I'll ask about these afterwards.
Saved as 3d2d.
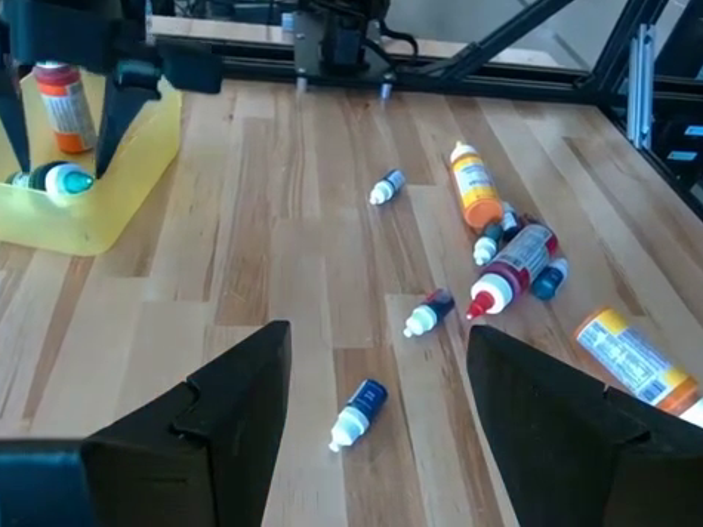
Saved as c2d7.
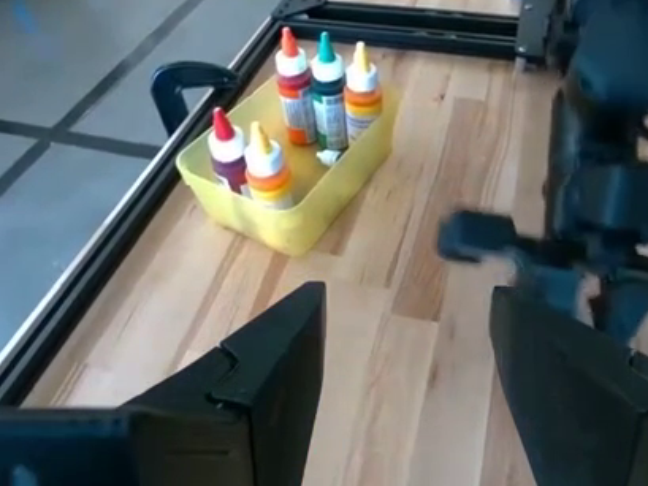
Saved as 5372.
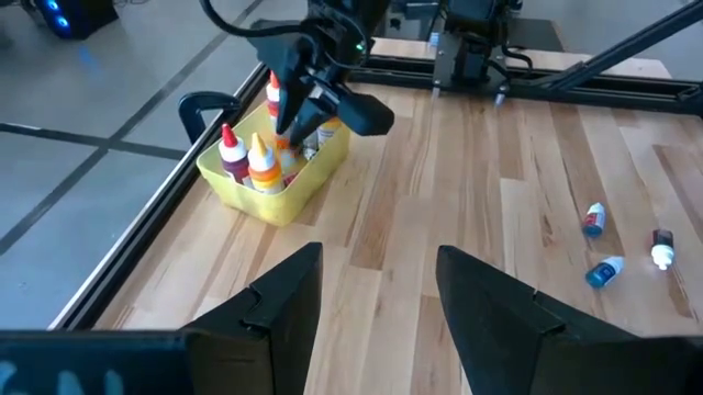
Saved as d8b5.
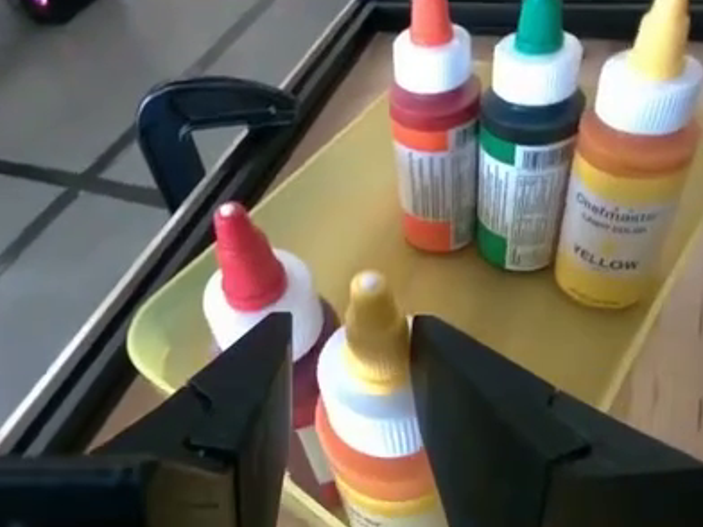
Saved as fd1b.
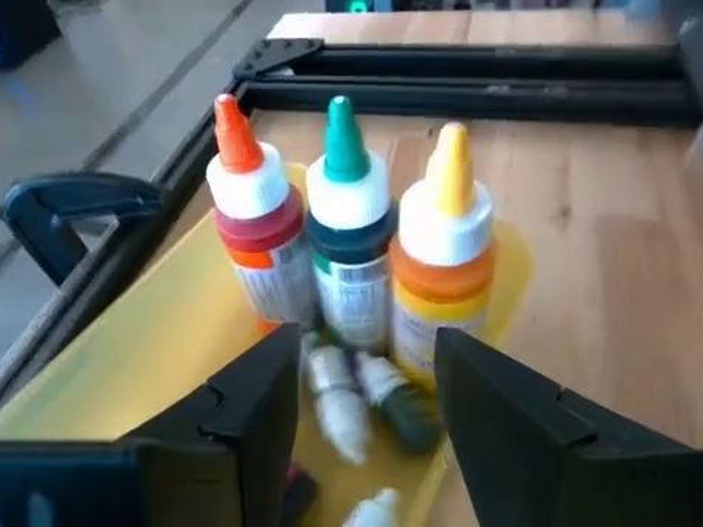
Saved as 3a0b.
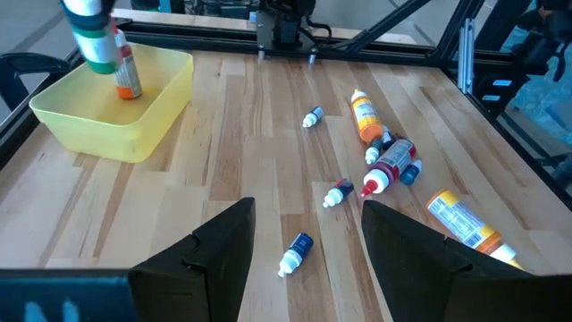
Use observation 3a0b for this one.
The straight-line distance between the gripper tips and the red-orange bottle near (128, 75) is 43.2 cm.
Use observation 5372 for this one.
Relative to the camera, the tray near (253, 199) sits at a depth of 40.8 cm.
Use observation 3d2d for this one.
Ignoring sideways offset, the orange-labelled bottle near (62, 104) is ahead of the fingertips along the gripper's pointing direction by 33.6 cm.
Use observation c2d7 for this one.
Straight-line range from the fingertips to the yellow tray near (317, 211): 32.5 cm.
